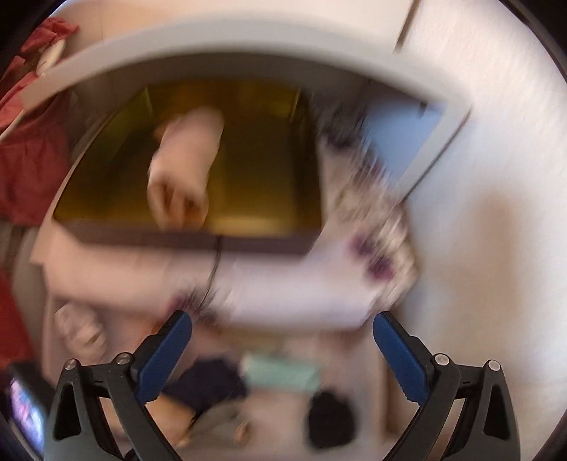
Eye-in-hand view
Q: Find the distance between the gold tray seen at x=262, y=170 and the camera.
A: Close to 26.8 cm.
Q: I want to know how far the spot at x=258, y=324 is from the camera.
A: It's about 18.7 cm away.
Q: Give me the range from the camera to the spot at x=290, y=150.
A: Looks like 29.1 cm.
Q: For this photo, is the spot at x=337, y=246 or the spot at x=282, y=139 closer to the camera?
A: The nearer one is the spot at x=337, y=246.
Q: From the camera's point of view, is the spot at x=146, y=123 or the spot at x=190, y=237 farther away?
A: That's the spot at x=146, y=123.
